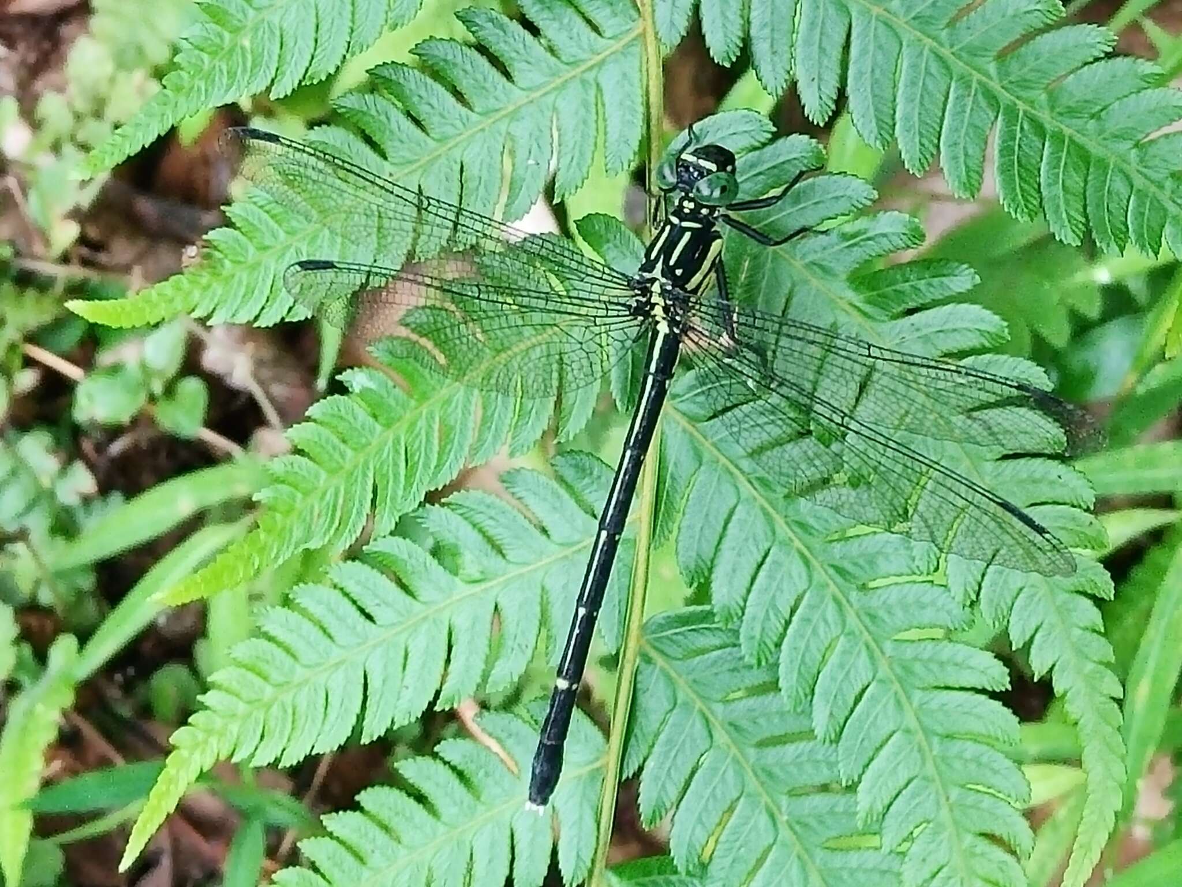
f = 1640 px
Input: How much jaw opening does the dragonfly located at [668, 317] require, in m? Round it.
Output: Approx. 0.09 m
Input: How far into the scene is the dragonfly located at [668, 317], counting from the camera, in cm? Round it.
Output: Approx. 17 cm
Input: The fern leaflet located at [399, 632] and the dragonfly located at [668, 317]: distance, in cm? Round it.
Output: Approx. 4 cm
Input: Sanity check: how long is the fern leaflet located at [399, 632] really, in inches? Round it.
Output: Approx. 2 in
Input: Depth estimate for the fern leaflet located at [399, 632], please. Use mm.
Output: Approx. 150 mm
